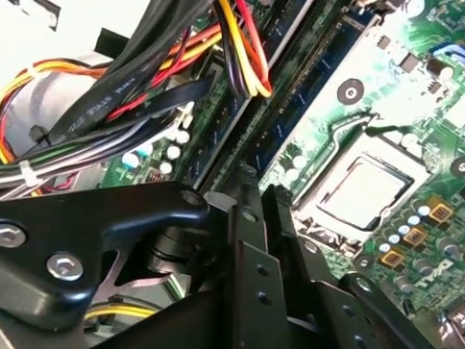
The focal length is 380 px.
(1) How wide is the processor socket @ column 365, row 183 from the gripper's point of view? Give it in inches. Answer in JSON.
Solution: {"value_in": 2.2}
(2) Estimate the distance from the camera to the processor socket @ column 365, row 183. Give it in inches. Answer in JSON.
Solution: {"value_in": 7.5}
